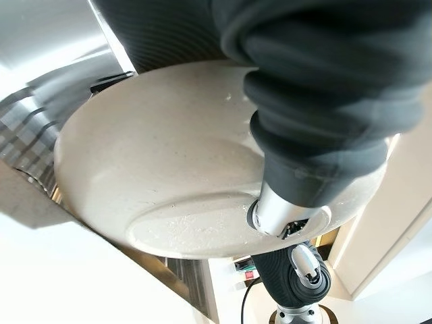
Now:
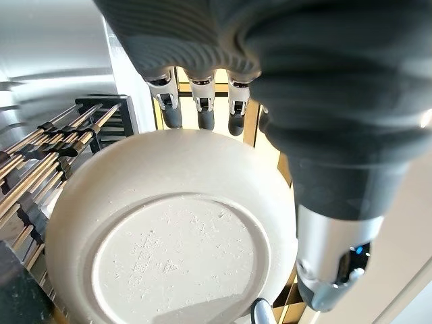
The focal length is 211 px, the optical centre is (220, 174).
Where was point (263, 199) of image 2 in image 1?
hidden
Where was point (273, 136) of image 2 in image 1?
on the gripper
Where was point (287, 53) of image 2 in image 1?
on the gripper
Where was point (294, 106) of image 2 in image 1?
on the gripper
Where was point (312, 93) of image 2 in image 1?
on the gripper
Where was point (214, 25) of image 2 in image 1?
on the gripper
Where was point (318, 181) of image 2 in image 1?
on the gripper
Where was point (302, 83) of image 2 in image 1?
on the gripper
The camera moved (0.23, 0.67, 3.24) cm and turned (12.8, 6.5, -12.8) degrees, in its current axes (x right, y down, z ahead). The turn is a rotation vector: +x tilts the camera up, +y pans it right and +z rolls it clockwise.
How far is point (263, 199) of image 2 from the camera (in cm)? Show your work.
Same point in image 1: hidden, so can't triangulate
Estimated depth ~ 11.9 cm
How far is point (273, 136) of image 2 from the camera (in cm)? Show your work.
Same point in image 1: it moves with the camera, so can't triangulate
Estimated depth ~ 6.3 cm
